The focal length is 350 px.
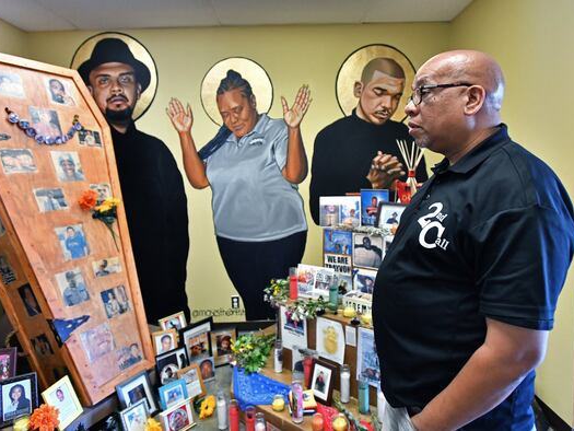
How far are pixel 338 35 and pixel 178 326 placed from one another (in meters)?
2.77

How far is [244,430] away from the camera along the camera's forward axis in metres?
2.05

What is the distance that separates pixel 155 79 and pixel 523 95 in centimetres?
270

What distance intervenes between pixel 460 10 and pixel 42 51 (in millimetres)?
3446

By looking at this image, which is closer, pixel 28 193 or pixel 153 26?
pixel 28 193

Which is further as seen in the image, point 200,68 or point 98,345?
point 200,68

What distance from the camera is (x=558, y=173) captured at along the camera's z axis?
1.90 m

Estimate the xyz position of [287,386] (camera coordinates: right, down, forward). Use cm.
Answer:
(0, 104, 211)

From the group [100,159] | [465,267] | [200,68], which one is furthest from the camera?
[200,68]

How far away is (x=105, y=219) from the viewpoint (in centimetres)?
236

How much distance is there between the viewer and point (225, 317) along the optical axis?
3.17 meters

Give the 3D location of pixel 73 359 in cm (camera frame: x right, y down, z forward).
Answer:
(-124, 83, 198)

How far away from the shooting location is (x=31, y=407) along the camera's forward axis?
1816 millimetres

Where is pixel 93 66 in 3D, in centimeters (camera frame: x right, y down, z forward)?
(-163, -126, 288)

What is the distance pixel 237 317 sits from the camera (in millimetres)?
3174

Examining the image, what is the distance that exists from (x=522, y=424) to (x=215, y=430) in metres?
1.74

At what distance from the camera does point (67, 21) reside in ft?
8.85

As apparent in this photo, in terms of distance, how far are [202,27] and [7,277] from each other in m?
2.32

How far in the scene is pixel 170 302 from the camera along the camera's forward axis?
3.13 meters

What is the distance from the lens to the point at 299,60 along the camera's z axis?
9.66 feet

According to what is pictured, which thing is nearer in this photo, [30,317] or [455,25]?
[30,317]

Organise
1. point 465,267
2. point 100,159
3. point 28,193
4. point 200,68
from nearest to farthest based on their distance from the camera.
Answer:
1. point 465,267
2. point 28,193
3. point 100,159
4. point 200,68

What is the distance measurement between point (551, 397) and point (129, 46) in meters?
3.83
